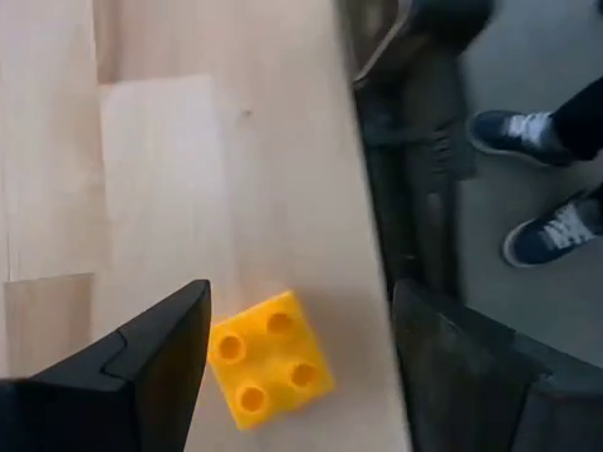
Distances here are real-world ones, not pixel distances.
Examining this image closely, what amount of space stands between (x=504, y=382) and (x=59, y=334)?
0.136 metres

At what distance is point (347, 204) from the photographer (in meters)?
0.153

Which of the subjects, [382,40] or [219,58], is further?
[219,58]

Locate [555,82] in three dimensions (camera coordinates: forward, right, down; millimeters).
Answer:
(895, 531, -302)

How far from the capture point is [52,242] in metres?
0.139

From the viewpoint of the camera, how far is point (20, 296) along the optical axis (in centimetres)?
13.5

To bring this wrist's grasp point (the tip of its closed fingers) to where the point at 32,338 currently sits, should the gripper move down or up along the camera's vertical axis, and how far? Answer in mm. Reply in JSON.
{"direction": "down", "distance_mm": 19}

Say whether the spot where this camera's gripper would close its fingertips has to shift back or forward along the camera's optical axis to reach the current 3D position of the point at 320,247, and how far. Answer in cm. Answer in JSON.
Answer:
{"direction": "forward", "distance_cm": 4.0}

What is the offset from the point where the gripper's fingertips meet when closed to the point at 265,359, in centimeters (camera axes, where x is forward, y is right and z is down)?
(1.9, -1.3, 2.3)

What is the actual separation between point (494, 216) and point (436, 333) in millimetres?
841

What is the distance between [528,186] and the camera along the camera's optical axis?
0.859 m

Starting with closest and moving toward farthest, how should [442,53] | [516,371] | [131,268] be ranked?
1. [516,371]
2. [442,53]
3. [131,268]

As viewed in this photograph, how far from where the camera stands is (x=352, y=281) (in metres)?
0.149

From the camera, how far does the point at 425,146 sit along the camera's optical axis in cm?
13.3

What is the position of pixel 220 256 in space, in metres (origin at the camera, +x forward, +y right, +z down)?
(0.145, -0.029, 0.011)

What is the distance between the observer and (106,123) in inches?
5.79

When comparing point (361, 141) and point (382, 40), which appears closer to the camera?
point (382, 40)

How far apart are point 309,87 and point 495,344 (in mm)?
117

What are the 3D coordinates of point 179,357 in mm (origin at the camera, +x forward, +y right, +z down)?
(75, -23, 25)

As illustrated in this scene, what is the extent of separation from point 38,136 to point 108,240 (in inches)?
1.89

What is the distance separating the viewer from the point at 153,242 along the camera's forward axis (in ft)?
0.469

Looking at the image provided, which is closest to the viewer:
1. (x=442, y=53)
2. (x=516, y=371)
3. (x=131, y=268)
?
(x=516, y=371)

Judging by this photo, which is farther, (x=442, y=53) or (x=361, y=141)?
(x=361, y=141)

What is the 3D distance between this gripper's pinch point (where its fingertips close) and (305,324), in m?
0.026

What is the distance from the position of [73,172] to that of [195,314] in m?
0.093

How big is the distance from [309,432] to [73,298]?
9.5 cm

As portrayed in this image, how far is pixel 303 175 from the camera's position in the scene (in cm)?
15.3
